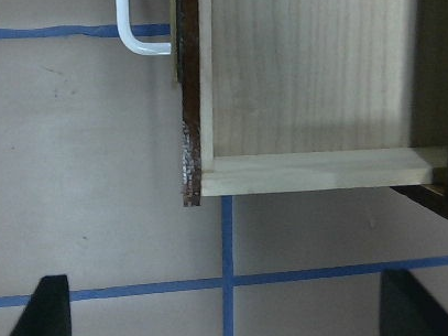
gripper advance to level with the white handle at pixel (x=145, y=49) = 10.6 inches
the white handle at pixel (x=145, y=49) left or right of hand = Left
